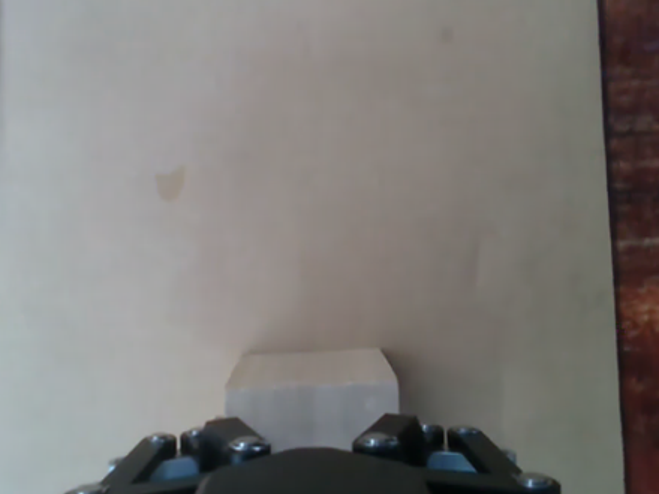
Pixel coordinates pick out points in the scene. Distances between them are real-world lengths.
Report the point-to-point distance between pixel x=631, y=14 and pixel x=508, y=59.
It's about 2.3 inches.
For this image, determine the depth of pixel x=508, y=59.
Roughly 11.4 inches from the viewpoint.
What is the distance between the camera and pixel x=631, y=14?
About 11.7 inches from the camera.
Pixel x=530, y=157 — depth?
11.5 inches.
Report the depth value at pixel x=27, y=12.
The camera is 11.0 inches from pixel x=27, y=12.
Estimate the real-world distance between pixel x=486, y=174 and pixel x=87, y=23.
roughly 7.1 inches
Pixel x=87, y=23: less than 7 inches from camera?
No.
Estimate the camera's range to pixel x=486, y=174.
Looks like 11.5 inches.
